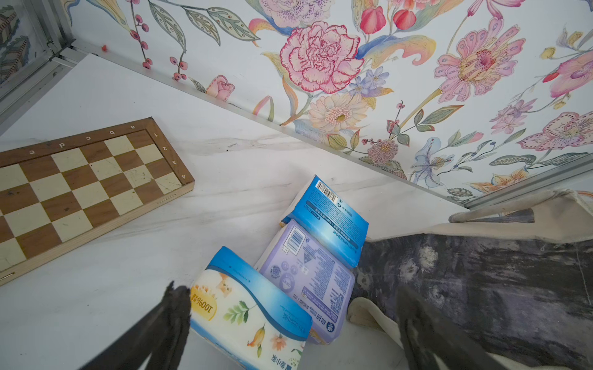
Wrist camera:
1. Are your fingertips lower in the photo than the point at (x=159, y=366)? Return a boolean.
false
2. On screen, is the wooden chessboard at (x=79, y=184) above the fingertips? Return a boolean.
true
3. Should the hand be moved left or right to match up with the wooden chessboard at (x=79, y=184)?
left
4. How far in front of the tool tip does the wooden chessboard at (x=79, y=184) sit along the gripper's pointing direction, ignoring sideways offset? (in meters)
about 0.153 meters
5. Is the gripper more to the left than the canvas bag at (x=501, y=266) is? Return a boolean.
true
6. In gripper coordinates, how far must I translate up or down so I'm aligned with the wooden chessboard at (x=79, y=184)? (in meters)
down: 0.025 meters
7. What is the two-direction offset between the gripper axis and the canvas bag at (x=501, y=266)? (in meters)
right: 0.242 meters, then down: 0.106 meters
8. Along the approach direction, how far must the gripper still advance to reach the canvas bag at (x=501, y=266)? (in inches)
about 4.4 inches
